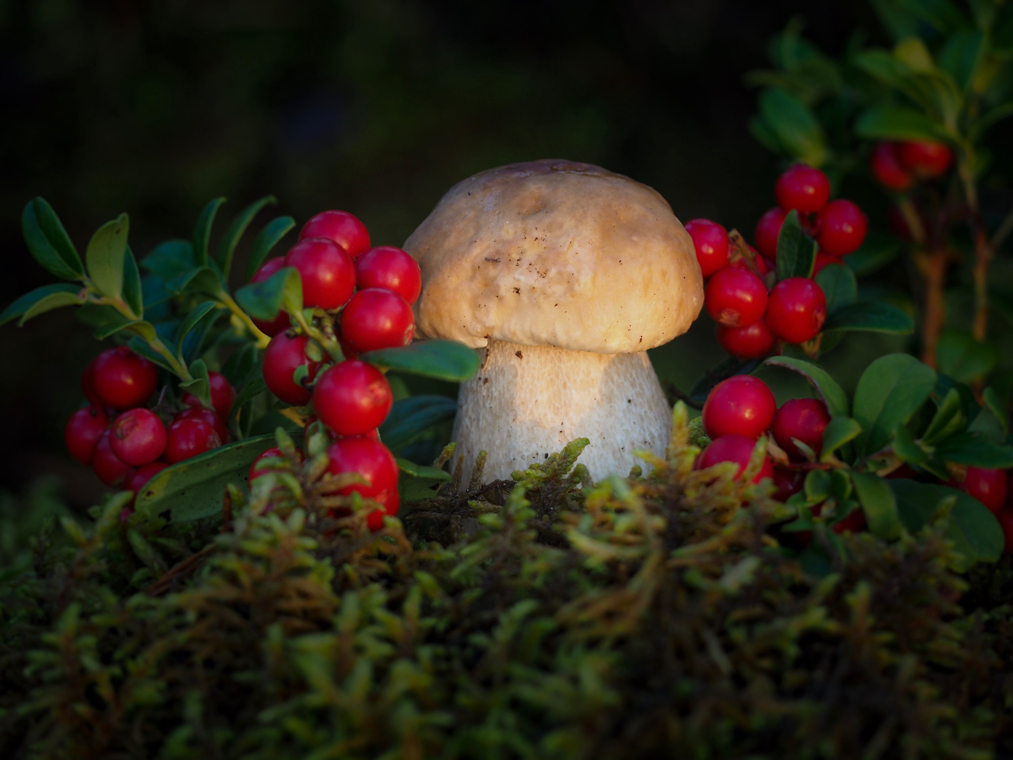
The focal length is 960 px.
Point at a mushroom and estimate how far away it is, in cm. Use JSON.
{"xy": [556, 309], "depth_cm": 12.1}
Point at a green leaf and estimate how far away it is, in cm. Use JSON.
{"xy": [201, 481], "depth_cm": 11.2}
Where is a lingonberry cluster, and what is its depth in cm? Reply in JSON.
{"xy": [357, 326], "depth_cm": 10.5}
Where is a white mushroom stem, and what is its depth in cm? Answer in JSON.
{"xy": [559, 409], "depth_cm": 13.2}
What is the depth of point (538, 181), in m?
0.128
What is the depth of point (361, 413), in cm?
10.1
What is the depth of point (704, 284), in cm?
13.3
